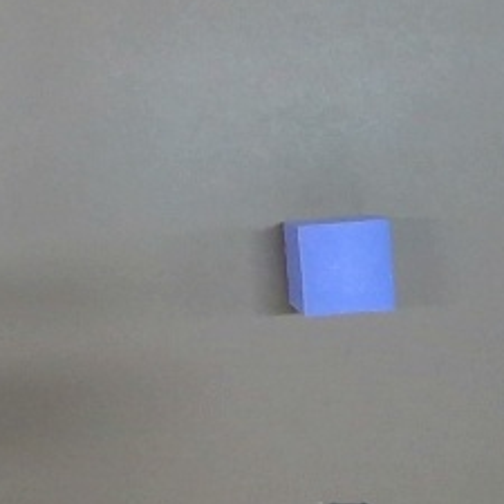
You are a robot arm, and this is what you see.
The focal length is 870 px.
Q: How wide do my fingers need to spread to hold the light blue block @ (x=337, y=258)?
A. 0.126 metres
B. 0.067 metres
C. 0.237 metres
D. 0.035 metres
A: B.
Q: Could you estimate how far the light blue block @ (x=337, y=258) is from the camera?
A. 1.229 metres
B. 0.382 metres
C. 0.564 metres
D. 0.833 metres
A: C.
